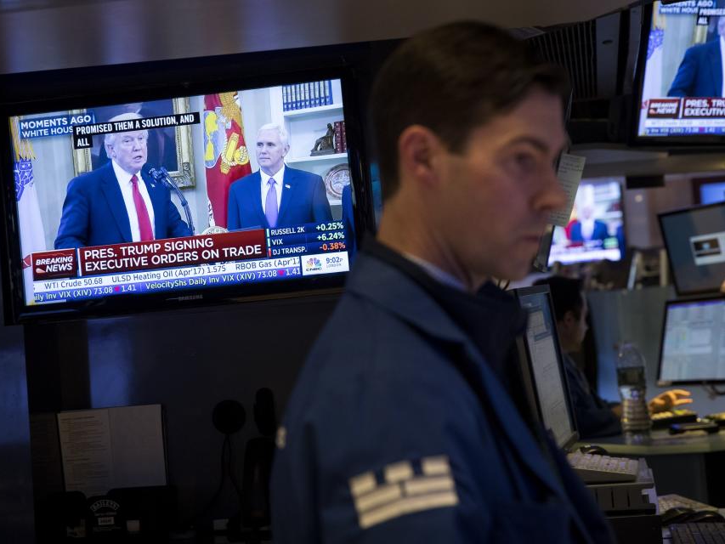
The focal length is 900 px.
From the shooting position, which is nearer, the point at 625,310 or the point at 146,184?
the point at 146,184

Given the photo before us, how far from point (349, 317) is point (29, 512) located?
6.36 ft

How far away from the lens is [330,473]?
712 mm

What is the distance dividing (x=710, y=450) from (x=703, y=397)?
1499mm

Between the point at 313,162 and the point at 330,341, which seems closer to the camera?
the point at 330,341

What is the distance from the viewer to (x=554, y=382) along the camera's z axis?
2352 millimetres

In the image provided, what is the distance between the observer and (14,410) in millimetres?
2435

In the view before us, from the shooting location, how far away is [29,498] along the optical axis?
2431mm

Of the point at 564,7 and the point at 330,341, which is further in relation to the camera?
the point at 564,7

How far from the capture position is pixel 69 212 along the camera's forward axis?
2365mm

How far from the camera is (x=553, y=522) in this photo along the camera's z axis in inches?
30.7

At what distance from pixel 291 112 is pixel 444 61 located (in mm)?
1536

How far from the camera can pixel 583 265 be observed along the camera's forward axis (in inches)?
321

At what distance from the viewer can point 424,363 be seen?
2.44ft

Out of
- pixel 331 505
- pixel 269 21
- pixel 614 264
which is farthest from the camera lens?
pixel 614 264

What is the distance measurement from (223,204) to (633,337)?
377 centimetres

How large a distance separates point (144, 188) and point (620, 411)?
2.87 meters

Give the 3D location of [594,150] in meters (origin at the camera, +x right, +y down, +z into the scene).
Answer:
(1.13, -0.59, 4.36)

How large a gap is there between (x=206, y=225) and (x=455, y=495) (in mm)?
1721

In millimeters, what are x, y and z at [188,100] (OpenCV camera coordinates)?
(-454, -447, 2342)

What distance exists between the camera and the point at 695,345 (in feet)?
14.9

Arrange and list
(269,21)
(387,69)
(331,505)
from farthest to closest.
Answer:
(269,21) → (387,69) → (331,505)

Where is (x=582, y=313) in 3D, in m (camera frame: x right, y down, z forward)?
(1.10, 0.21, 4.47)
